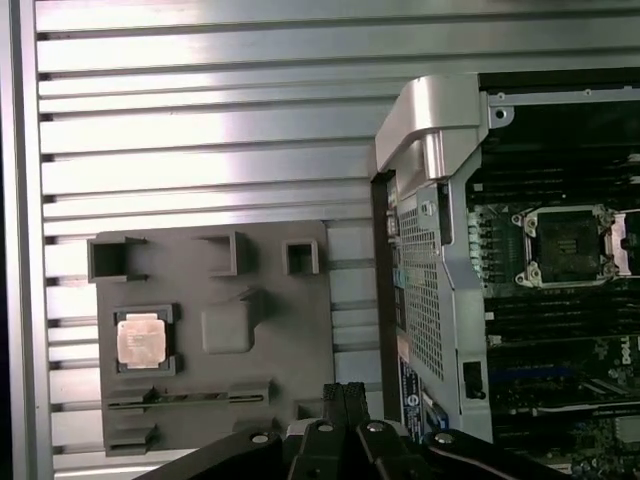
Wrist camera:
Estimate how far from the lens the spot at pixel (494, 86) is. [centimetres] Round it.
approx. 22 centimetres

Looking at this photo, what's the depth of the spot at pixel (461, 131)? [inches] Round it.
approx. 9 inches

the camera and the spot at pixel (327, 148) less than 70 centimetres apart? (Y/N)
Y

